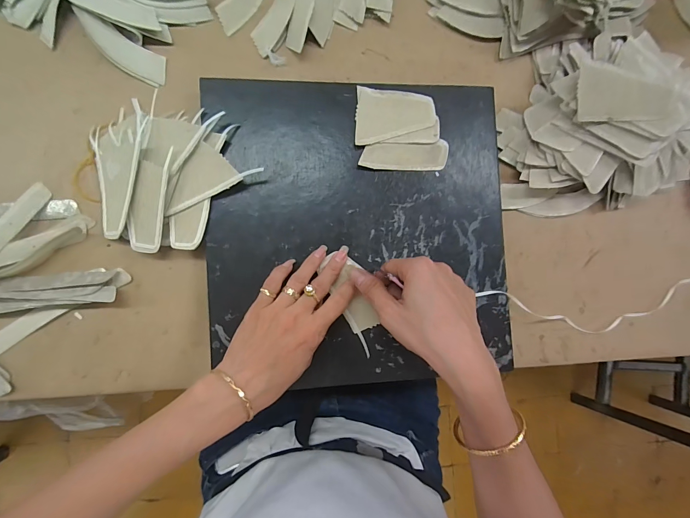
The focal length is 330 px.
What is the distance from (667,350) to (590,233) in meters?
0.167

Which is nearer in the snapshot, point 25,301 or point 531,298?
point 25,301

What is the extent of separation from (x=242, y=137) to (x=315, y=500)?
12.46 inches

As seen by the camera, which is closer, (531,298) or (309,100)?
(309,100)

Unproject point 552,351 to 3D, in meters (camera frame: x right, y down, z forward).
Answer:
(0.238, 0.106, 0.380)

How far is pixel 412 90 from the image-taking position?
341 millimetres

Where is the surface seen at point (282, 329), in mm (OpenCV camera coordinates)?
(-52, 58, 272)

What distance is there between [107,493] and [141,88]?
35.7 centimetres

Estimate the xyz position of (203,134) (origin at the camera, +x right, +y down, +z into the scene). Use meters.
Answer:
(-0.133, -0.117, 0.302)

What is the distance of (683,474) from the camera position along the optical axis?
1220mm

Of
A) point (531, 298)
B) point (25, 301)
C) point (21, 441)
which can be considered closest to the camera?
point (25, 301)

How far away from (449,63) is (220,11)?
0.254 meters

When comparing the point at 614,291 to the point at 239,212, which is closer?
the point at 239,212

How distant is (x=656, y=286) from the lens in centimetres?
39.3

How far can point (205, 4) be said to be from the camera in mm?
325

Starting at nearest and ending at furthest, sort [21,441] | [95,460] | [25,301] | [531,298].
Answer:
[95,460] → [25,301] → [531,298] → [21,441]

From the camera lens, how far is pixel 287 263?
0.312m

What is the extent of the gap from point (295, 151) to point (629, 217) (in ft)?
1.309

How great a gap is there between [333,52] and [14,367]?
44.6cm

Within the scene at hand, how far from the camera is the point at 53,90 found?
1.029 ft

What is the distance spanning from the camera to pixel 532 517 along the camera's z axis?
25.3 centimetres

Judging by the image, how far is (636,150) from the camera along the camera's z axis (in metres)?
0.326

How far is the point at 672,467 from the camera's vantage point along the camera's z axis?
1215 mm
